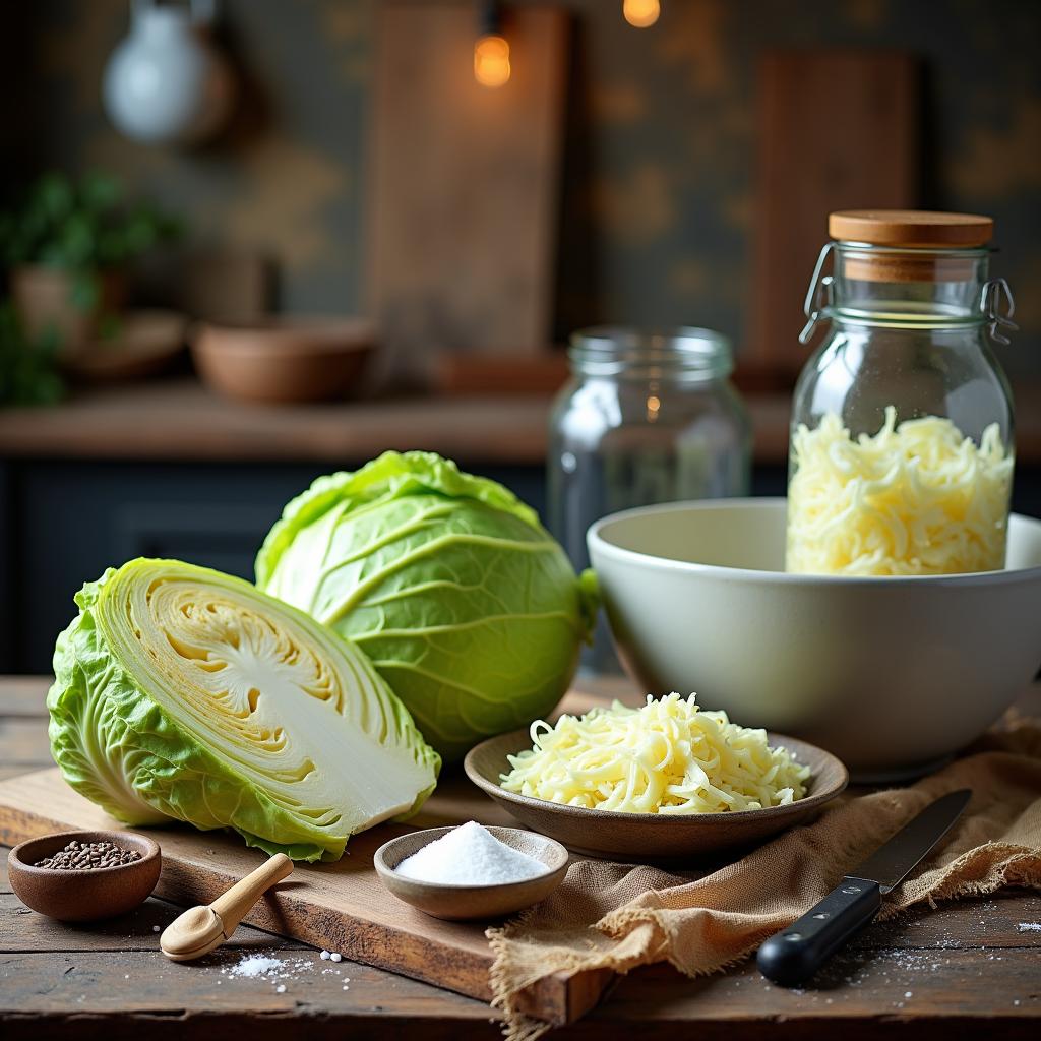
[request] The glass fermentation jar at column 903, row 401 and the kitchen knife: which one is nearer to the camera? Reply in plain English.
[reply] The kitchen knife is closest.
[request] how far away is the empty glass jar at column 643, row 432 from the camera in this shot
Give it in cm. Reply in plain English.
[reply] The camera is 144.1 centimetres from the empty glass jar at column 643, row 432.
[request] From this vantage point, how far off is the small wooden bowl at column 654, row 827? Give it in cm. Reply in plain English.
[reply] 96.3 centimetres or so.
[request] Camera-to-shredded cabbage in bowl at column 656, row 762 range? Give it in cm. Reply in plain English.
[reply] Its depth is about 98.2 centimetres.
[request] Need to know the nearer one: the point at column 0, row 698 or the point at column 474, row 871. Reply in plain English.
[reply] Should be the point at column 474, row 871.
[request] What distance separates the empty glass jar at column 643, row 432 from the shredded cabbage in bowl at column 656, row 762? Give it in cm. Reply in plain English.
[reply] Around 48.8 centimetres.
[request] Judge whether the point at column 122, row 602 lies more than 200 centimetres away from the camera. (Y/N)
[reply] N
